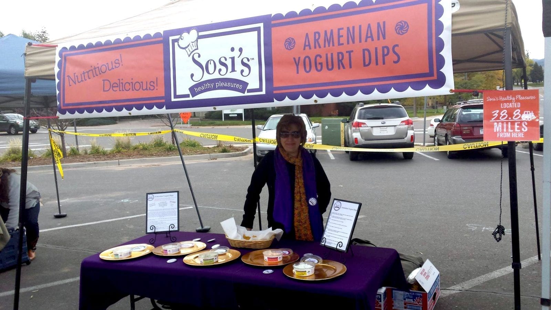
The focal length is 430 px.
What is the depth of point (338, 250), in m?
2.850
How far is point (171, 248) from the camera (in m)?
3.051
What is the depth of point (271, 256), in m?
2.738
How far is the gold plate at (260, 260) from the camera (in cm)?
280.3
